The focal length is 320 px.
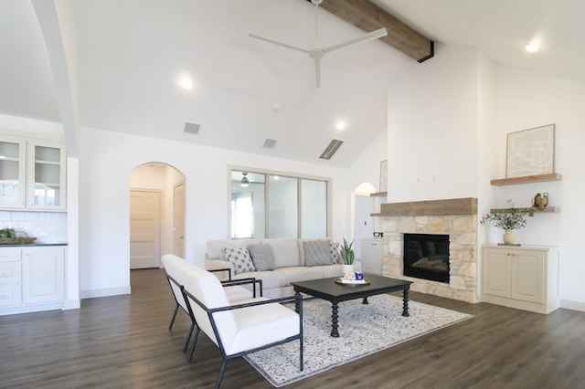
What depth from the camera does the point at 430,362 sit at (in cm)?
284

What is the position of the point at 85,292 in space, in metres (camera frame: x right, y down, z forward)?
(-3.36, 1.59, 5.14)

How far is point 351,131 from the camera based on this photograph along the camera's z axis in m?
7.44

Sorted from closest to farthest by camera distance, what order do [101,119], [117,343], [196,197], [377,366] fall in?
[377,366] < [117,343] < [101,119] < [196,197]

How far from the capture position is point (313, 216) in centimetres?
815

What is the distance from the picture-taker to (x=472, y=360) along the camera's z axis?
2.89m

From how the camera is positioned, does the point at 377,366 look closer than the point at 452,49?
Yes

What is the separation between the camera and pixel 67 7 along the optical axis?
9.81 feet

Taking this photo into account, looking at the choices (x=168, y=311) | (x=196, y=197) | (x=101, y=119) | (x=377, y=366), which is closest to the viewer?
(x=377, y=366)

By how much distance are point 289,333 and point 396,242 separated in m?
4.09

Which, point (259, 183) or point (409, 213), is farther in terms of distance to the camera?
point (259, 183)

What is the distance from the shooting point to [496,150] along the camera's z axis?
5.41 meters

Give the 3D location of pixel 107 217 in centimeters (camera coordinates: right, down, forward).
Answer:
(-315, 40, 539)

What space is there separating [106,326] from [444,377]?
366cm

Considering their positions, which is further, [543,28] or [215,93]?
[215,93]

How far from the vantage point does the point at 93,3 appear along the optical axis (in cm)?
371

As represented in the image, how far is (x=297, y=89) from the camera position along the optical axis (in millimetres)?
5859

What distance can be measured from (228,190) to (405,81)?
416 cm

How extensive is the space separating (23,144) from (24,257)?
1.60 meters

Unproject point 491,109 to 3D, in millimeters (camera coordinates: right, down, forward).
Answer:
(3334, -1433, 5312)

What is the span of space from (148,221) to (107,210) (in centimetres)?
321

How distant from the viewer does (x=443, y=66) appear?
5.54 meters

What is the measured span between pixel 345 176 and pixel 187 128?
4400mm
